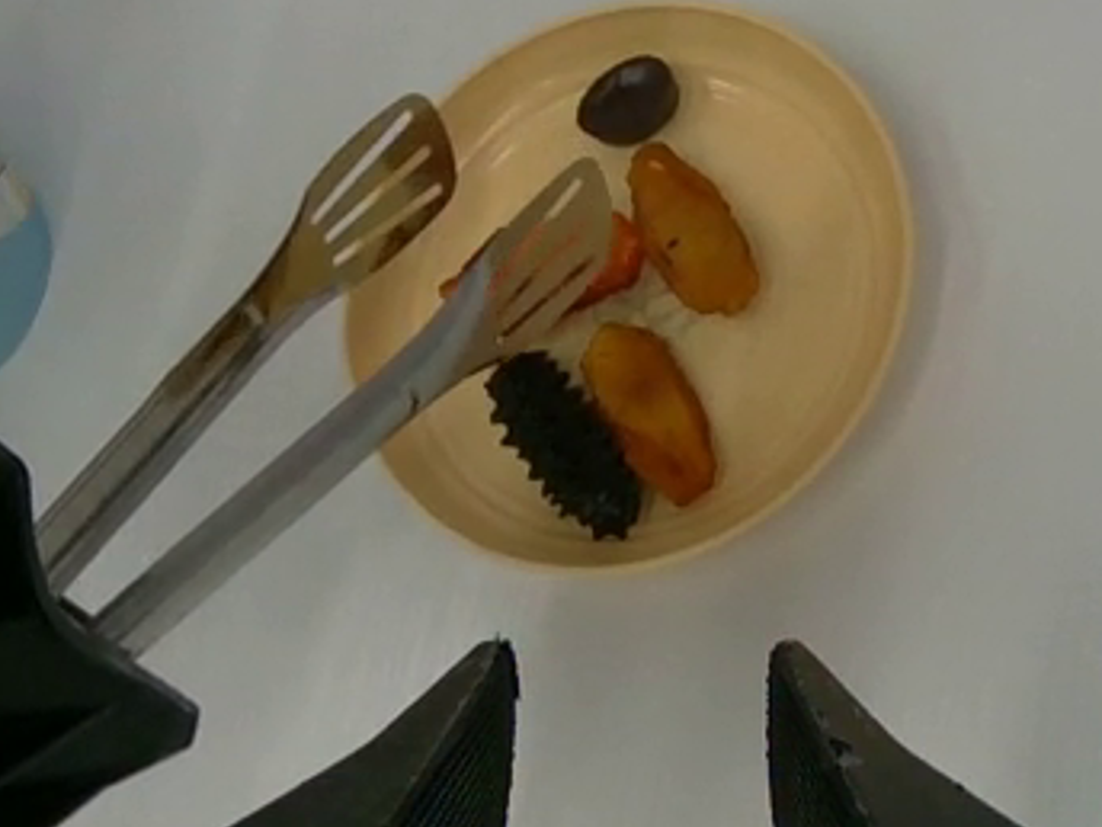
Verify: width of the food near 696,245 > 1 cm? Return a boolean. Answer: true
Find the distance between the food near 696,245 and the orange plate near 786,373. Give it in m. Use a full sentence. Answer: The orange plate near 786,373 lies at a distance from the food near 696,245 of about 0.050 m.
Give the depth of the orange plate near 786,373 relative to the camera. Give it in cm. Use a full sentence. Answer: The depth of the orange plate near 786,373 is 40.4 cm.
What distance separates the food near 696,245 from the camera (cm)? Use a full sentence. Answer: Seen from the camera, the food near 696,245 lies at a depth of 40.2 cm.
